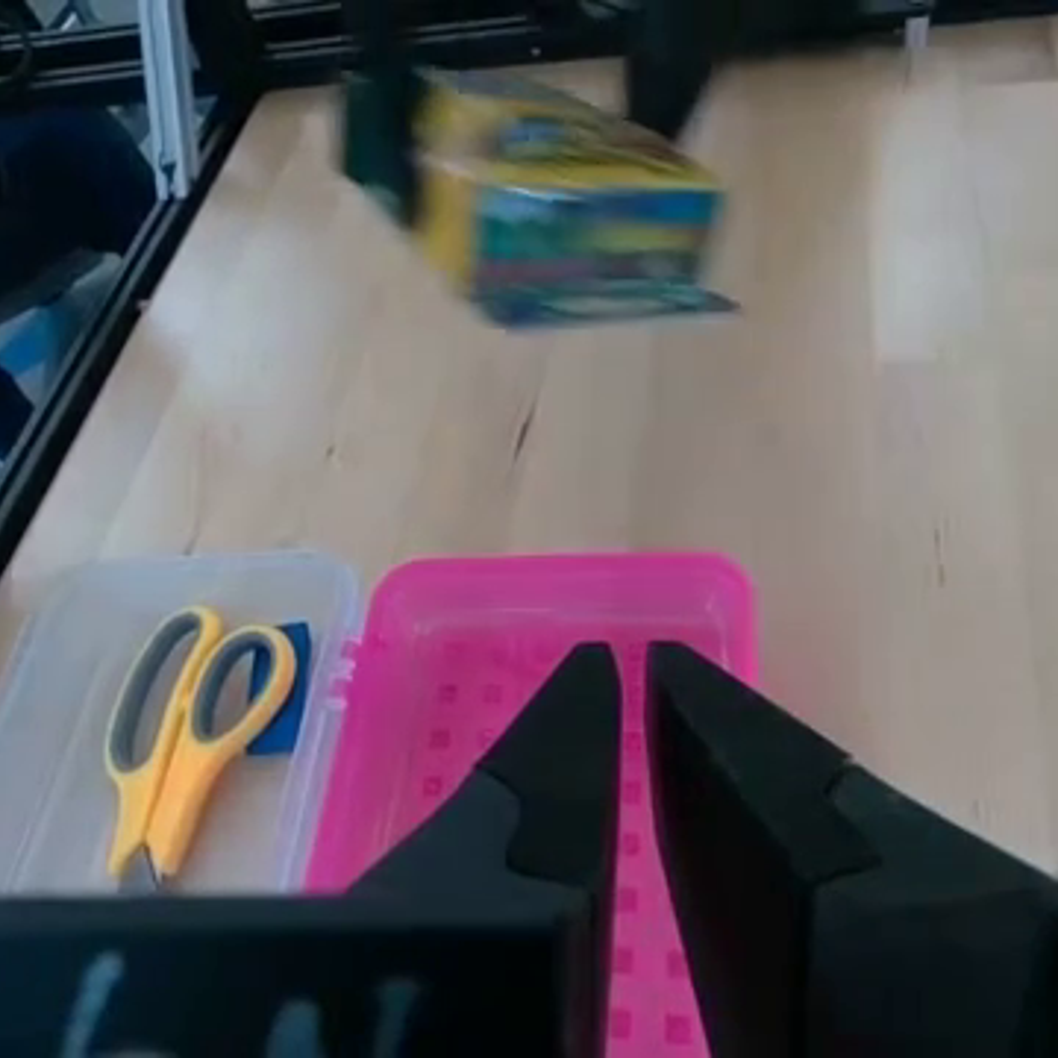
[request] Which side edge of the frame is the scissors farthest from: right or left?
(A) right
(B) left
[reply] A
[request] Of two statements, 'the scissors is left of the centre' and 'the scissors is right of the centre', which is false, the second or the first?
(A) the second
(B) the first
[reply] A
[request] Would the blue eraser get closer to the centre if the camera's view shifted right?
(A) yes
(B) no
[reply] B
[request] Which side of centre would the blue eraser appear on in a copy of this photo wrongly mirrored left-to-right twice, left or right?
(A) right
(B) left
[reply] B
